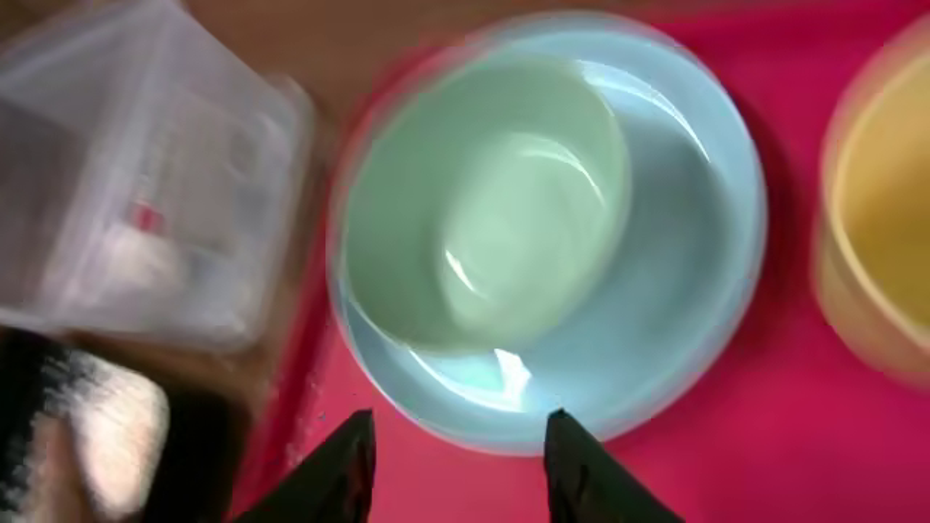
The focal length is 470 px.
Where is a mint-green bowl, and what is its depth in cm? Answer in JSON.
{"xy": [480, 204], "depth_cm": 22.5}
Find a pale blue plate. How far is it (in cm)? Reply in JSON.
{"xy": [698, 291], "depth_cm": 16.0}
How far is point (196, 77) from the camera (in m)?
0.25
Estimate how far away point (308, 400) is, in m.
0.25
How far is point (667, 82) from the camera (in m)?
0.18
